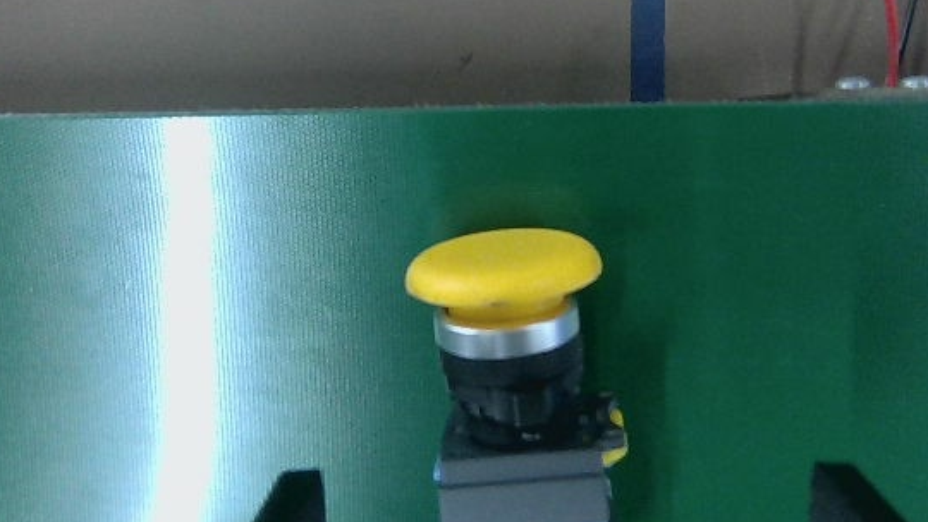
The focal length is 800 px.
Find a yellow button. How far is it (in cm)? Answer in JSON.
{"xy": [497, 279], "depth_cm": 16.0}
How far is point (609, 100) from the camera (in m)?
0.246
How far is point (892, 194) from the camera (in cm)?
17.5
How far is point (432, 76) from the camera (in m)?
0.247
